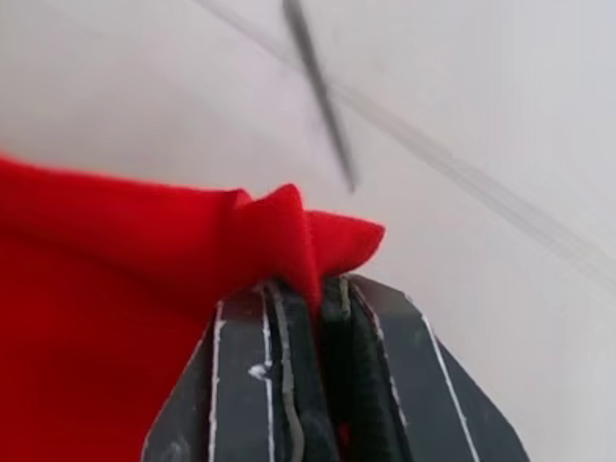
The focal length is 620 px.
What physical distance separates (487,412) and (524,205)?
138 millimetres

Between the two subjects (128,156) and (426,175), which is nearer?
(128,156)

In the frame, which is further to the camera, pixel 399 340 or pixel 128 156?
pixel 128 156

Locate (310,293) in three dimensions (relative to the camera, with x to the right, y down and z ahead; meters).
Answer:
(0.000, 0.008, 0.082)

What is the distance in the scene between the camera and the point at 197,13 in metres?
0.161

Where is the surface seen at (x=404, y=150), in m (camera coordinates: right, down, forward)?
(0.027, -0.023, 0.178)

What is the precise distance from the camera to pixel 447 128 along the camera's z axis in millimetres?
189

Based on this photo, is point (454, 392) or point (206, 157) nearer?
point (454, 392)

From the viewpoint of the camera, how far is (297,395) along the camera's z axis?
6.5cm

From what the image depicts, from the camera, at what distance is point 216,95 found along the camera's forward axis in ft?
0.502

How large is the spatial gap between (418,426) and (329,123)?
0.117 metres

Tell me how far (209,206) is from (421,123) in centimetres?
10.1

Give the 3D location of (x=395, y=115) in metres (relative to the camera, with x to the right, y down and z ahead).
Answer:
(0.025, -0.033, 0.181)

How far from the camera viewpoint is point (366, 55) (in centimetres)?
18.5

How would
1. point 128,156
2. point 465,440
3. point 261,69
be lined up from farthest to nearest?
1. point 261,69
2. point 128,156
3. point 465,440

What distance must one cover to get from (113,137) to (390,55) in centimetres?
9.8

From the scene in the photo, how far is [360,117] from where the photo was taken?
0.573 feet

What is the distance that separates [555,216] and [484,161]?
1.15 inches

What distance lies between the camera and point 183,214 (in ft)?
0.337

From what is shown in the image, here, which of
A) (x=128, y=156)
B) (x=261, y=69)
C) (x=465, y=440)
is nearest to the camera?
(x=465, y=440)

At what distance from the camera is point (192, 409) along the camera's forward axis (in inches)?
2.48

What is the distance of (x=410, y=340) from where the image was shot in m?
0.071
